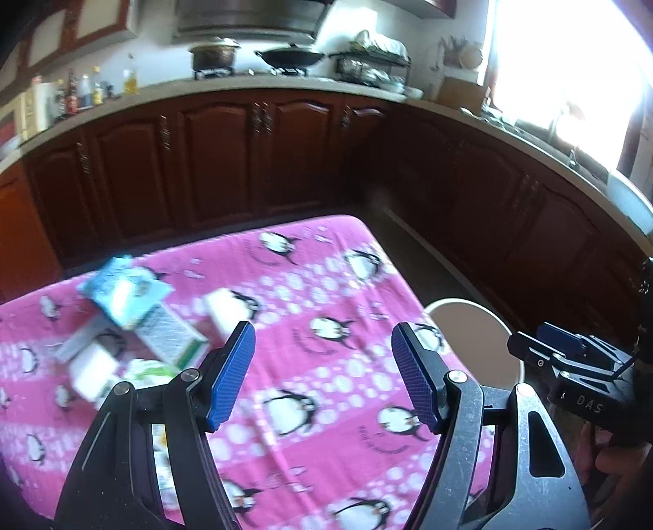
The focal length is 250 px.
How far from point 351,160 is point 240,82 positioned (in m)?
0.73

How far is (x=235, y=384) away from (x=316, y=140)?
123.3 cm

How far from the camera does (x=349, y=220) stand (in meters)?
0.42

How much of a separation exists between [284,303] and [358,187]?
1.27 meters

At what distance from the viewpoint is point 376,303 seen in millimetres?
339

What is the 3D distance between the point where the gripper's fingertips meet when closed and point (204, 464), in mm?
95

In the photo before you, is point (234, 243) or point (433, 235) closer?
point (234, 243)

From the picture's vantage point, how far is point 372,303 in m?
0.34

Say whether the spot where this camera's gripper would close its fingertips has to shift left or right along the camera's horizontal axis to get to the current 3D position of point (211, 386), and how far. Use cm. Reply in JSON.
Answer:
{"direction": "left", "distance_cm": 3.7}

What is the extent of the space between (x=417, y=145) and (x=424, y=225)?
0.46 metres

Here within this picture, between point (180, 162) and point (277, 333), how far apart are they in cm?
96.6

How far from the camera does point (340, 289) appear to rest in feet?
1.13

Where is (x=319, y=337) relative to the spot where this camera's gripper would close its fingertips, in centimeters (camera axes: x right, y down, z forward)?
(-0.4, 5.0, 16.6)

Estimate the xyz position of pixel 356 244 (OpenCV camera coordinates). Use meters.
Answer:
(0.051, -0.036, 0.392)

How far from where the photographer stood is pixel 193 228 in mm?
1119

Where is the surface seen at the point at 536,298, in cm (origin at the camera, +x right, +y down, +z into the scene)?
(91.5, 13.6, 78.9)

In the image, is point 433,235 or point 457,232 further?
point 433,235

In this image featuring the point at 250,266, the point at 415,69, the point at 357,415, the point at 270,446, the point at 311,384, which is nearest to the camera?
the point at 270,446

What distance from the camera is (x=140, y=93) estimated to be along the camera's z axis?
59.5 cm

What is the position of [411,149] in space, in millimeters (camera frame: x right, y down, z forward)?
(494, -660, 1240)

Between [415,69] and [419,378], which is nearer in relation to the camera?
[419,378]

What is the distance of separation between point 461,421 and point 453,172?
50.06 inches

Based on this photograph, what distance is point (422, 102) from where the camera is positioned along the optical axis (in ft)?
3.45

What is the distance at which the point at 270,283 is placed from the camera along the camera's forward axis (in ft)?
1.08

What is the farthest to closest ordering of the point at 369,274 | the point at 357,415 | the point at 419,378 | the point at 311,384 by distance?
the point at 369,274
the point at 311,384
the point at 357,415
the point at 419,378

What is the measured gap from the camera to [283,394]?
0.778 feet

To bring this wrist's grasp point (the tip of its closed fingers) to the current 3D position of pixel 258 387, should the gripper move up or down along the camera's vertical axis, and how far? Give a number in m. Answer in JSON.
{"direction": "down", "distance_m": 0.094}
